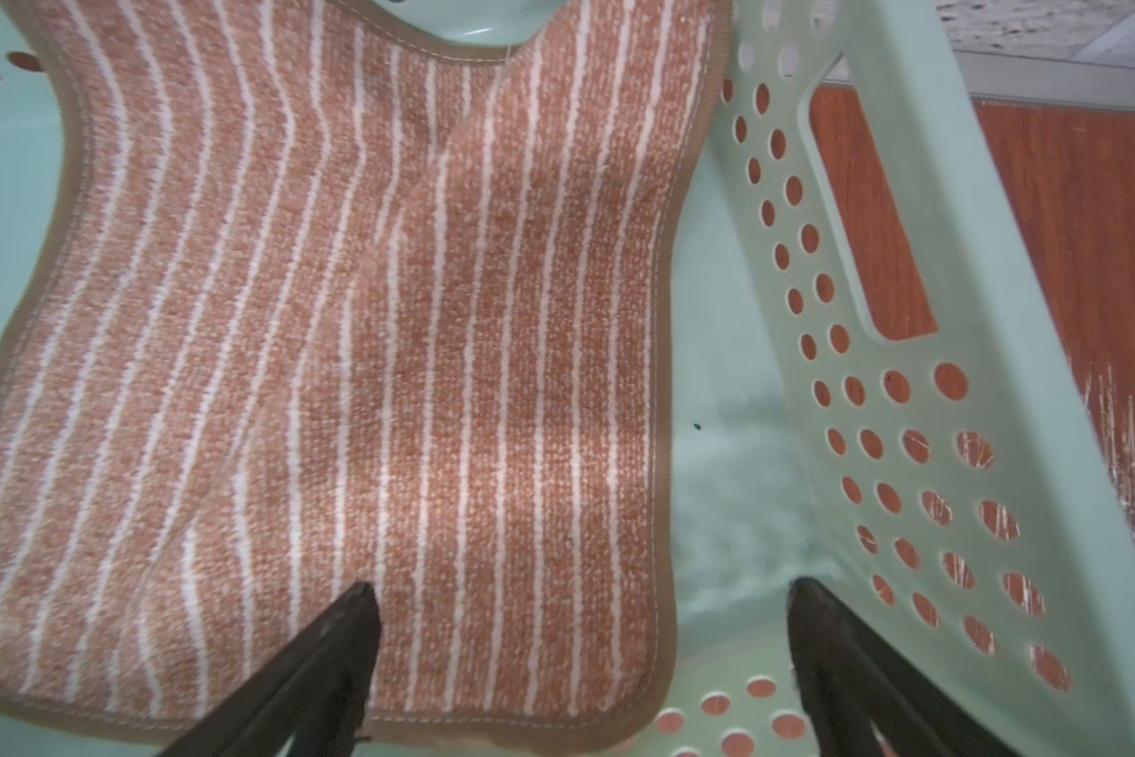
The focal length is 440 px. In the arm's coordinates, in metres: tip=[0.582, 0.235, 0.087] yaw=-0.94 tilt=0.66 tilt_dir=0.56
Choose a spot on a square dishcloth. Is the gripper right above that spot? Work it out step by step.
Square dishcloth: pixel (361, 351)
Spot straight below the gripper: (587, 559)
Offset right in the image ≈ -0.068 m
Offset up in the image ≈ 0.057 m
Image right, in the arm's axes = (cos(yaw), sin(yaw)) = (cos(-0.94), sin(-0.94)) = (0.590, -0.808)
Image up, in the arm's axes = (-sin(yaw), cos(yaw)) = (0.808, 0.590)
Move = offset right × image right + offset up × image up = -0.068 × (0.590, -0.808) + 0.057 × (0.808, 0.590) = (0.006, 0.089) m
Goal = tip + move = (0.582, 0.235) + (0.006, 0.089) = (0.588, 0.324) m
Distance to move = √(0.006² + 0.089²) = 0.089 m
Lined up (within 0.02 m)? 0.089 ≥ 0.02, so no
